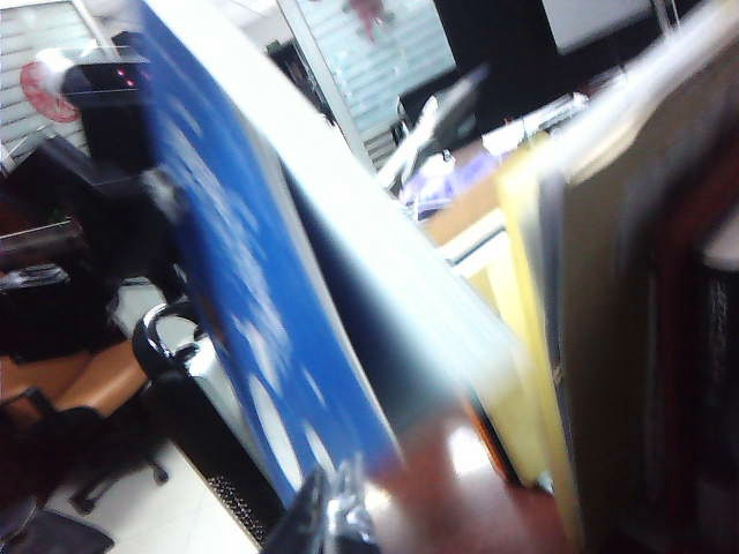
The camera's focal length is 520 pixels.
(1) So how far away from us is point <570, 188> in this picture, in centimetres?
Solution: Around 19.8 centimetres.
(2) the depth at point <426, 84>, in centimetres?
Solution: About 255.7 centimetres from the camera.
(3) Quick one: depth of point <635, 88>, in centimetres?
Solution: That's 22.7 centimetres.
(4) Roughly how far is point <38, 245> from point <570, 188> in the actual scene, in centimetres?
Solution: I get 27.2 centimetres.
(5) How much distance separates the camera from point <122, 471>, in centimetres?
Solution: 243.0 centimetres from the camera.
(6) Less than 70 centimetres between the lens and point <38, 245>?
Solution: yes
